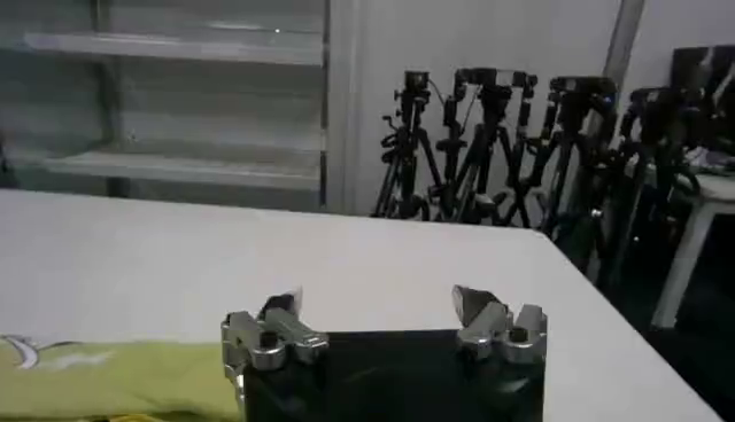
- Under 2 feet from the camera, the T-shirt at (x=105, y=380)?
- Yes.
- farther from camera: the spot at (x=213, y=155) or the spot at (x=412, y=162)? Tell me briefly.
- The spot at (x=213, y=155).
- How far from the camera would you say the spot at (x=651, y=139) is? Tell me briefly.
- 4.0 feet.
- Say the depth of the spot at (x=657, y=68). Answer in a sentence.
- The camera is 5.0 feet from the spot at (x=657, y=68).
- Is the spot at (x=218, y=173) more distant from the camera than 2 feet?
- Yes.
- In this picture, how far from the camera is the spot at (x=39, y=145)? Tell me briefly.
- 3.9 feet, roughly.
